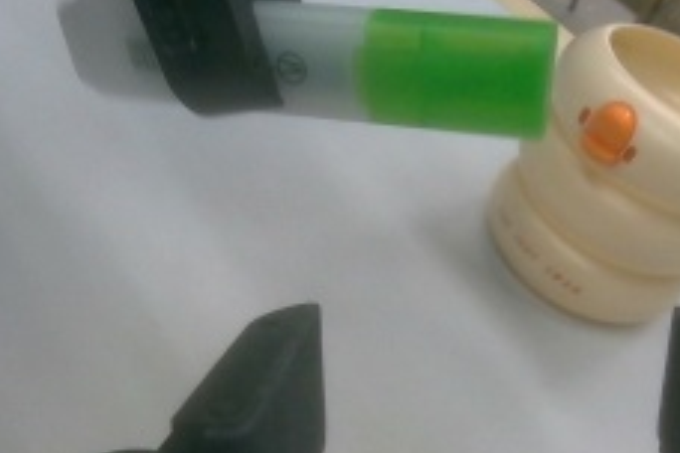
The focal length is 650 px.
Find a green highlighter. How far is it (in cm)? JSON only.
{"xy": [425, 70], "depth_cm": 13.3}
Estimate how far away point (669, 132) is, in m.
0.225
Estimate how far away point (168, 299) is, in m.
0.223
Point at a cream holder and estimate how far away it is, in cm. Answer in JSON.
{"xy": [627, 195], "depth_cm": 24.4}
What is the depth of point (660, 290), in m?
0.281
